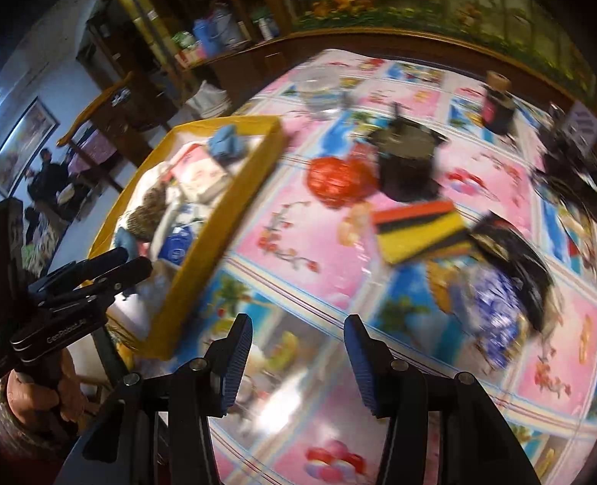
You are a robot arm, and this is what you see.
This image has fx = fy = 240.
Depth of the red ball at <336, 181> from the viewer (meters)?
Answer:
About 0.214m
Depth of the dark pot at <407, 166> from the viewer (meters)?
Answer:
About 0.174m
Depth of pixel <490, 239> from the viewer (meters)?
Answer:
About 0.137m
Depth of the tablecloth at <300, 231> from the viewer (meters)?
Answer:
About 0.230m
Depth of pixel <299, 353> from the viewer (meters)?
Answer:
About 0.171m
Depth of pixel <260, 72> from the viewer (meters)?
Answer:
About 1.224m
